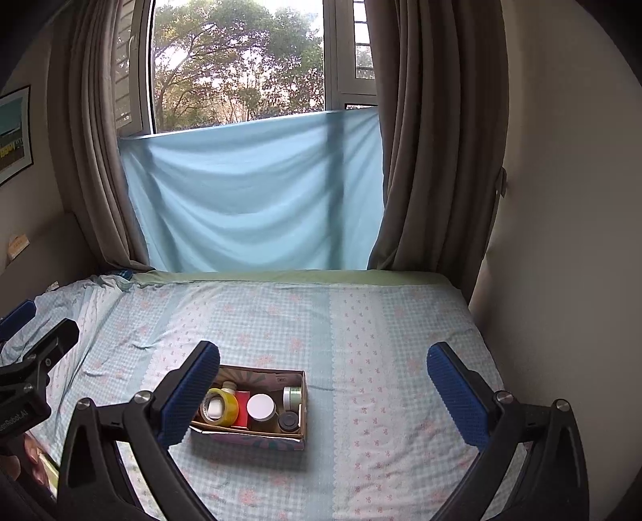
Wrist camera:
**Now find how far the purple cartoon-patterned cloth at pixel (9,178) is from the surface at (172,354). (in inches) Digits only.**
can't see any purple cartoon-patterned cloth

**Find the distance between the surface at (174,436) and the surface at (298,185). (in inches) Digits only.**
41.2

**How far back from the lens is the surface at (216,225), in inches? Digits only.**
44.3

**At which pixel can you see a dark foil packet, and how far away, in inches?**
dark foil packet not found

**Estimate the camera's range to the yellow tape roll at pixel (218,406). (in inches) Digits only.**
19.7

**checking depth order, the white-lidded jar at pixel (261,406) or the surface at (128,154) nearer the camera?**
white-lidded jar at pixel (261,406)

